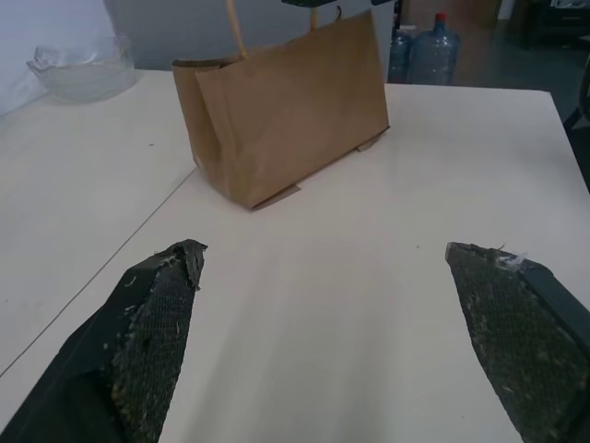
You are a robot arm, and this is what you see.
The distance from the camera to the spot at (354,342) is 9 inches.
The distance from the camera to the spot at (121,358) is 2 inches.
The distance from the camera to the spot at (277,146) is 13 inches.
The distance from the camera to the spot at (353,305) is 10 inches.
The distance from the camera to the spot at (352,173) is 15 inches.
